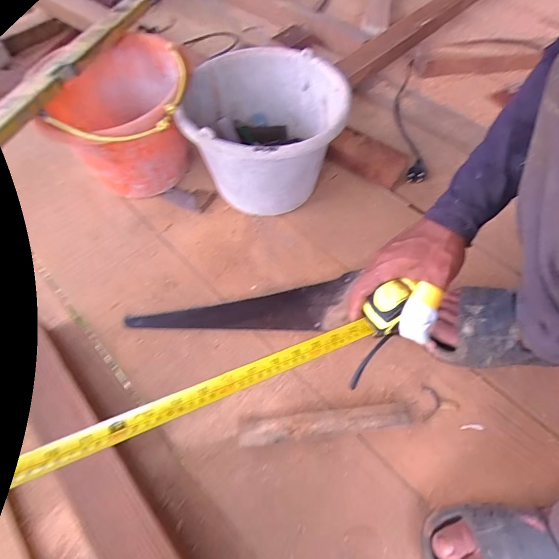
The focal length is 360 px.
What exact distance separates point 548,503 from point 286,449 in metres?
0.327

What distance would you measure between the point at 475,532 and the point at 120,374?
49.0 centimetres

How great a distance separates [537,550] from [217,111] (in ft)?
2.461

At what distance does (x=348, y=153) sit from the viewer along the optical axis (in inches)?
27.71

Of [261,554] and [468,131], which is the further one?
[468,131]

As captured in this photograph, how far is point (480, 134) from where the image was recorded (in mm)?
800

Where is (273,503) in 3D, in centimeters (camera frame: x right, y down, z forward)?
(-0.8, 27.8, 44.7)

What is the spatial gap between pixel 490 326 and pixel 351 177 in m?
0.392

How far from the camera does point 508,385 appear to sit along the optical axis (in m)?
0.527

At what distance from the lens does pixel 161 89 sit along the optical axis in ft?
2.243

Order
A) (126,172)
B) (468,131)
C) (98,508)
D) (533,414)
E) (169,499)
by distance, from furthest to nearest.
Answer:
(468,131) > (126,172) > (533,414) > (169,499) > (98,508)

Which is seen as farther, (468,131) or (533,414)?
(468,131)

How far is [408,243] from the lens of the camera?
0.382m

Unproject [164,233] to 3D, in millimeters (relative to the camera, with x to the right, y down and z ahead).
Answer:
(-208, -82, 650)

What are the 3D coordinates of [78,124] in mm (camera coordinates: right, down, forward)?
(-363, -280, 651)

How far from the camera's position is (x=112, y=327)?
56.5cm

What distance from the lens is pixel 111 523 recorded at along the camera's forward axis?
39.9 cm

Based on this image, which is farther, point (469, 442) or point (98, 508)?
point (469, 442)

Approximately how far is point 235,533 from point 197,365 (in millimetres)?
217

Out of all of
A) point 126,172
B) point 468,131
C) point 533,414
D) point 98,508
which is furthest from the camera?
point 468,131

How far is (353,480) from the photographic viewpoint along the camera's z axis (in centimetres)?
46.4

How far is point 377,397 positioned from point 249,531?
237 mm

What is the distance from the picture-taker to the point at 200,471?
1.533 ft
